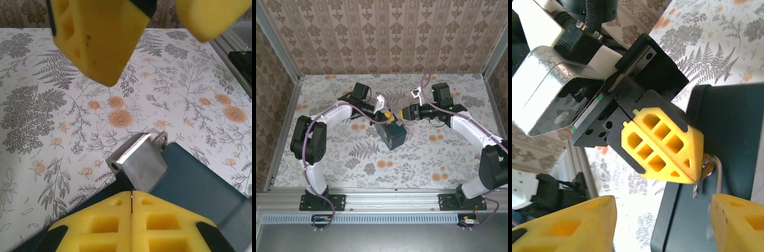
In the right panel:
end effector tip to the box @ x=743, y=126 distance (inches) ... 4.1
